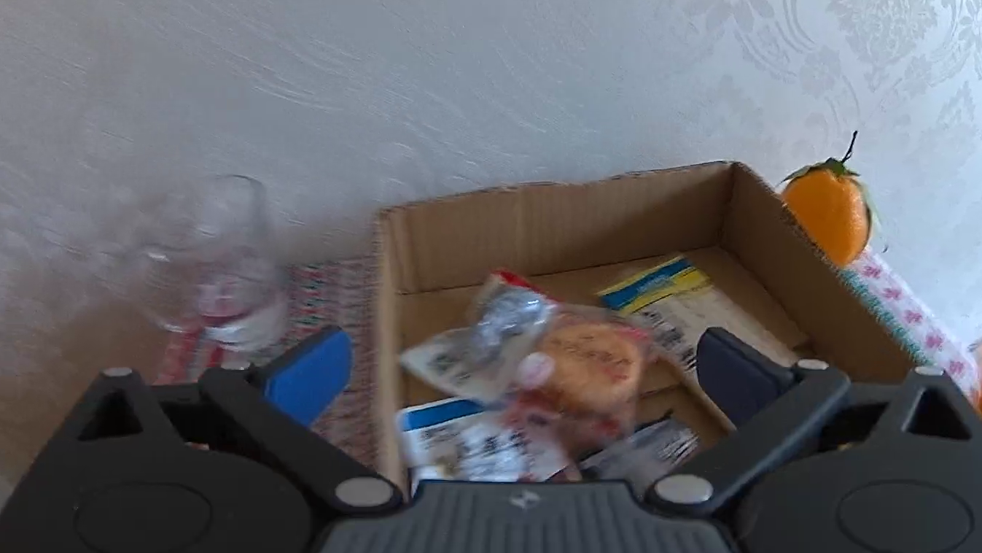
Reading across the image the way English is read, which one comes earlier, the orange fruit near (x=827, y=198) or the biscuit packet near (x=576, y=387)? the biscuit packet
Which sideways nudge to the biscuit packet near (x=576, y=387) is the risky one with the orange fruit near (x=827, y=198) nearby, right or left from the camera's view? right
